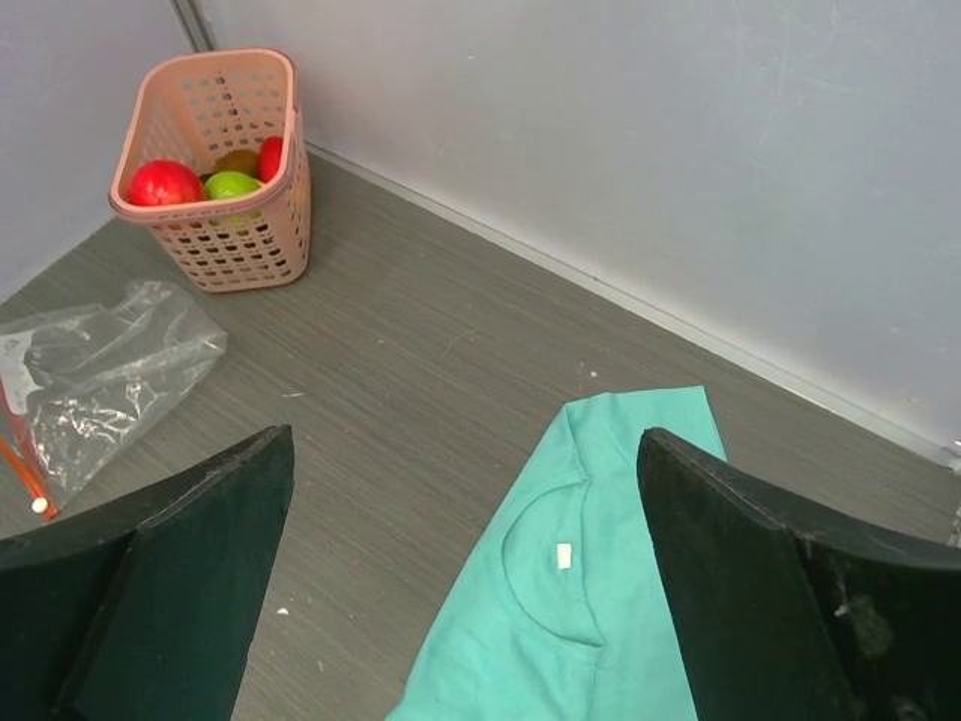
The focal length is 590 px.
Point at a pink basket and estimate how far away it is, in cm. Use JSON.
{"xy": [204, 104], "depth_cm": 80.1}
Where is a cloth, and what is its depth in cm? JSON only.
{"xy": [545, 634], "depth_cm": 55.5}
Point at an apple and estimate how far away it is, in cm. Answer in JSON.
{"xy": [161, 181], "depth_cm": 64.1}
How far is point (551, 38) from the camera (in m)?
0.568
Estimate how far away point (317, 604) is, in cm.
58.0
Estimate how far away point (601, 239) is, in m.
0.731
